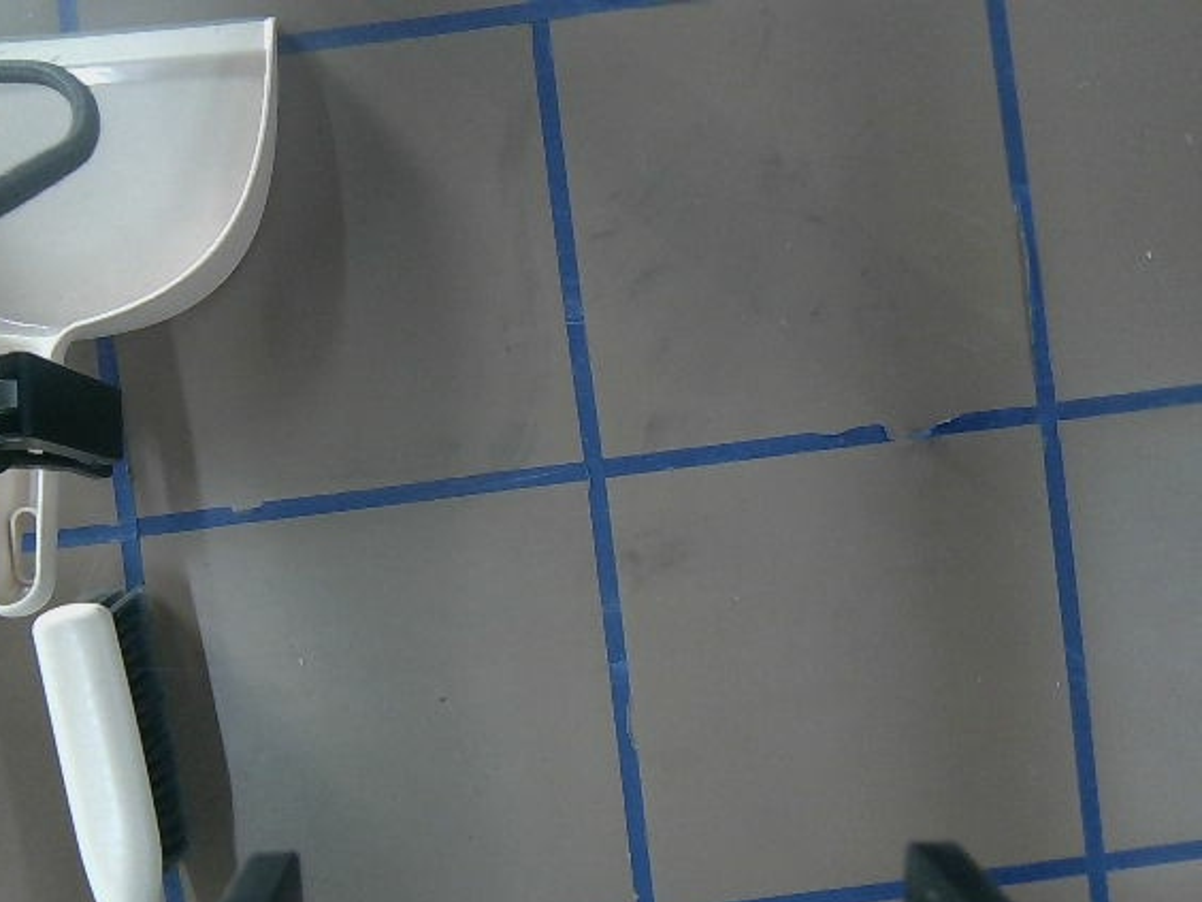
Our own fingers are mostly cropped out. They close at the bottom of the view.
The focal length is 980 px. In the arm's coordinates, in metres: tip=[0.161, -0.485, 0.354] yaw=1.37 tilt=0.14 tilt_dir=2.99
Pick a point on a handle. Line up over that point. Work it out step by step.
Handle: pixel (90, 709)
Spot straight below the gripper: (556, 651)
Offset right in the image ≈ -0.219 m
Offset up in the image ≈ -0.018 m
Image right, in the arm's axes = (cos(yaw), sin(yaw)) = (cos(1.37), sin(1.37)) = (0.199, 0.980)
Image up, in the arm's axes = (-sin(yaw), cos(yaw)) = (-0.980, 0.199)
Move = offset right × image right + offset up × image up = -0.219 × (0.199, 0.980) + (-0.018) × (-0.980, 0.199) = (-0.026, -0.218) m
Target = tip + move = (0.161, -0.485) + (-0.026, -0.218) = (0.135, -0.703) m
Length of the move = √((-0.026)² + (-0.218)²) = 0.220 m
Lined up before the move (within 0.02 m)? 0.220 ≥ 0.02, so no
